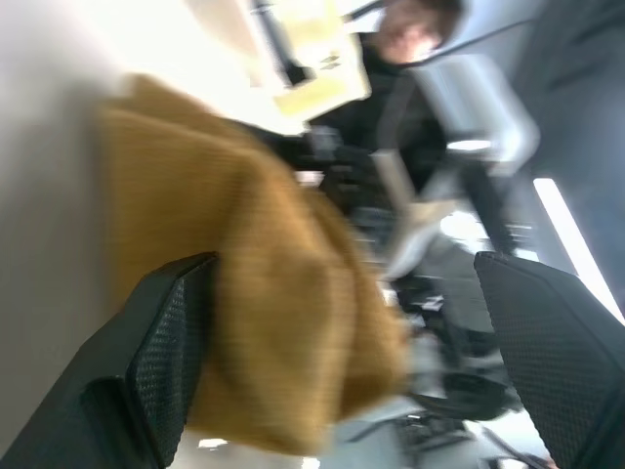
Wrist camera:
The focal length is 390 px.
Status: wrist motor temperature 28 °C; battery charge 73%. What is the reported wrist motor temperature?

The wrist motor temperature is reported as 28 °C.

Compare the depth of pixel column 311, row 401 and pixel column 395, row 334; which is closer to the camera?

Pixel column 311, row 401

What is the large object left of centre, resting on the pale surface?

A mustard-brown cloth.

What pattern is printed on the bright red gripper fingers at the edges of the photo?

The fingers are black, not red.

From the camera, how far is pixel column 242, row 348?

8.3 cm

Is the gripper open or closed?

Open.

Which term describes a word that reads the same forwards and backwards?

A palindrome.

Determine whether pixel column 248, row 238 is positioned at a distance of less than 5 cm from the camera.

No

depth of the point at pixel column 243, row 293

8.6 cm

